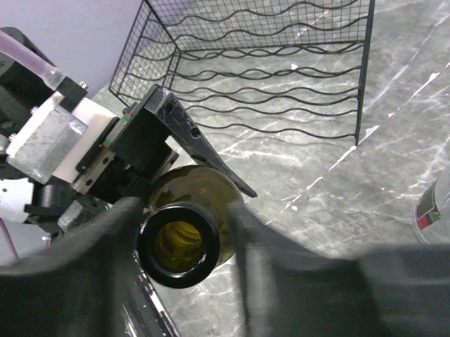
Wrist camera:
Which direction, left or right, would the label @ [427, 210] need to go to end up on the other side of the bottle @ [183, 243] as seen by the camera? left
If a robot that mixes up left and right were told to grab the one on the right in this view, which of the label @ [427, 210] or the bottle @ [183, 243] would it grab? the bottle
